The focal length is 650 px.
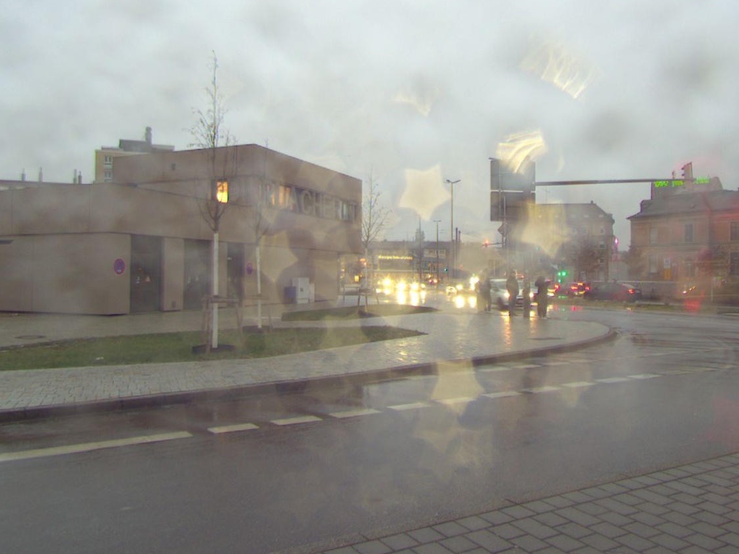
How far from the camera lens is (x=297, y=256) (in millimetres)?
35204

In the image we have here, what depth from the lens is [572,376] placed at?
9068 millimetres

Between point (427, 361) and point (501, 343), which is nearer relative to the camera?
point (427, 361)

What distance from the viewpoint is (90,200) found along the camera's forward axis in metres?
22.8

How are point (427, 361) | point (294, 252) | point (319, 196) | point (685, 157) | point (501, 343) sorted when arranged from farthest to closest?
point (319, 196)
point (294, 252)
point (685, 157)
point (501, 343)
point (427, 361)

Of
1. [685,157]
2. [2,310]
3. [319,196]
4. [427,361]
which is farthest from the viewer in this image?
[319,196]

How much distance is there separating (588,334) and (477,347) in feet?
13.4

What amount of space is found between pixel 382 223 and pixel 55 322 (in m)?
12.7

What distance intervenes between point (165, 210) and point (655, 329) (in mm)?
48667

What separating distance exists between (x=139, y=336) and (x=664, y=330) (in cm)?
5339

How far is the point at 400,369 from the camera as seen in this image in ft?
33.2

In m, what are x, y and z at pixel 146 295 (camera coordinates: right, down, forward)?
(-8.09, 0.63, 23.30)

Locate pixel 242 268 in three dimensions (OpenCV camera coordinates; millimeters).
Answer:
(-5995, -361, 30404)

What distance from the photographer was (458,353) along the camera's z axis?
11231mm

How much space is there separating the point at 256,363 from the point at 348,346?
3.00 meters

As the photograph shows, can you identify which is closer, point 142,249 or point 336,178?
point 142,249

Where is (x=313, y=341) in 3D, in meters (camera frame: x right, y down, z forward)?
(-1.26, 1.38, 14.56)

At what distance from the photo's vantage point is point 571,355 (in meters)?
11.5

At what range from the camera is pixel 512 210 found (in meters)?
26.3

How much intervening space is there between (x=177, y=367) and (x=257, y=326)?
9.26m

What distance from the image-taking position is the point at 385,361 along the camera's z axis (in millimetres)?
10300

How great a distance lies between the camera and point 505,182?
1033 inches
